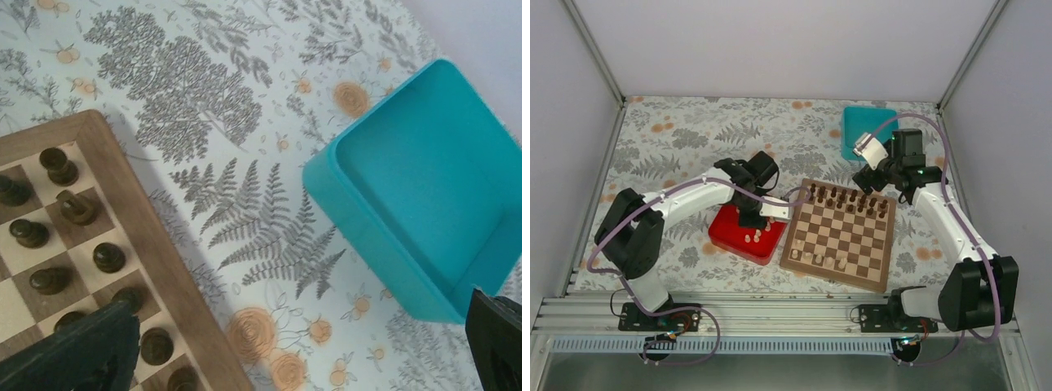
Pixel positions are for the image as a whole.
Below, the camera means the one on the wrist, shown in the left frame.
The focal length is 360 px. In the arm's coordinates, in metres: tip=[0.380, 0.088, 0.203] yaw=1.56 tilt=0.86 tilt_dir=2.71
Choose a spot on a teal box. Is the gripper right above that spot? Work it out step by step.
Teal box: pixel (442, 156)
Where the gripper would land: (208, 315)
Gap right in the image ≈ 0.230 m
Gap up in the image ≈ 0.158 m
Image right, in the arm's axes = (cos(yaw), sin(yaw)) = (cos(1.56), sin(1.56)) = (0.011, 1.000)
Image up, in the arm's axes = (-sin(yaw), cos(yaw)) = (-1.000, 0.011)
Move = gap right × image right + gap up × image up = 0.230 × (0.011, 1.000) + 0.158 × (-1.000, 0.011) = (-0.155, 0.232) m
Target = tip + move = (0.380, 0.088) + (-0.155, 0.232) = (0.225, 0.320) m
Distance to move = √((-0.155)² + 0.232²) = 0.279 m
Lined up (within 0.02 m)? 0.279 ≥ 0.02, so no
